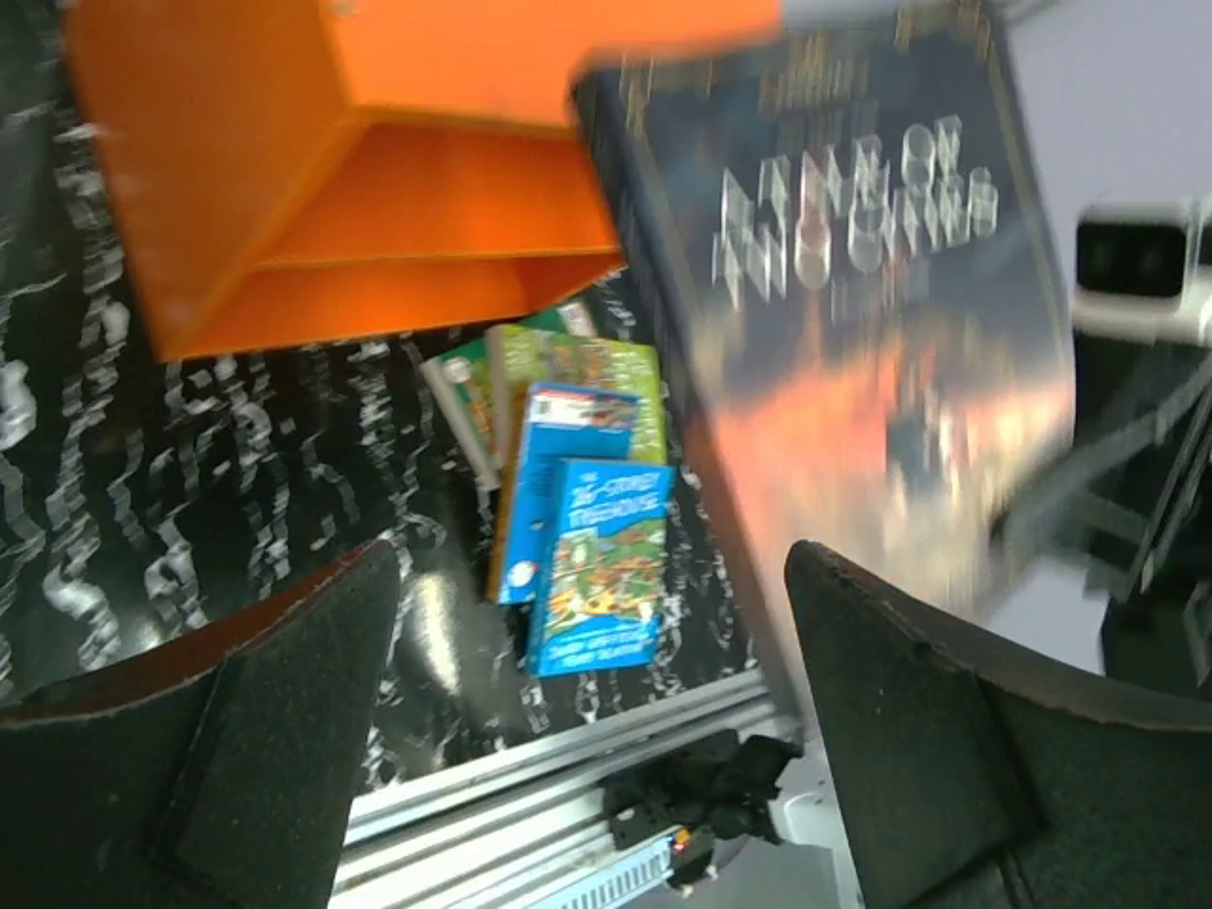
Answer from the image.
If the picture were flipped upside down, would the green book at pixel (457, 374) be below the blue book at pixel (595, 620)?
Yes.

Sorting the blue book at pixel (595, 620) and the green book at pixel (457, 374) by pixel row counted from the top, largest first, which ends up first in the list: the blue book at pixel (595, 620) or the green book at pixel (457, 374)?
The blue book.

